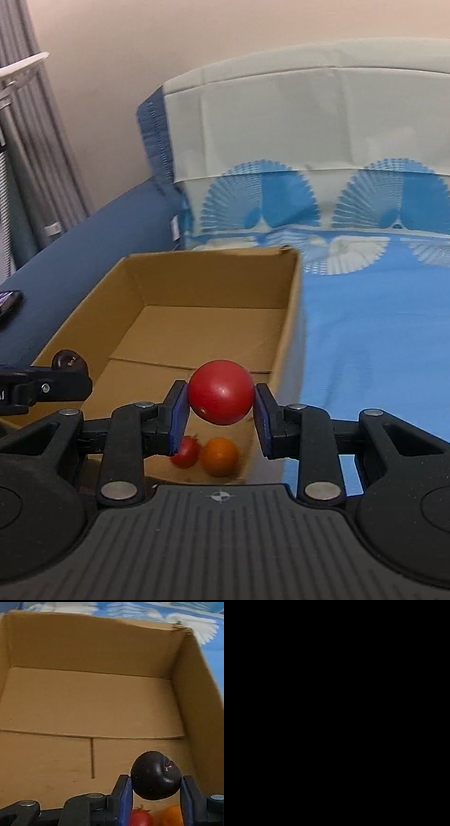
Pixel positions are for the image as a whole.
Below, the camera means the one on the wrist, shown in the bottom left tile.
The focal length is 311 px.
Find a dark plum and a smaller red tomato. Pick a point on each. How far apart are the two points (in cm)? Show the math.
Dark plum: pixel (155, 776), depth ≈ 14.6 cm
Smaller red tomato: pixel (140, 825), depth ≈ 30.9 cm
Offset in the image plane ≈ 9.2 cm
Depth offset = 30.9 - 14.6 = 16.3 cm
Total distance = √(offset in the image plane² + depth offset²) = √(9.2² + 16.3²) = 18.7 cm
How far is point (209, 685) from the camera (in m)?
0.390
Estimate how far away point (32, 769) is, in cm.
35.1
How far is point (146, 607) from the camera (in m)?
0.711
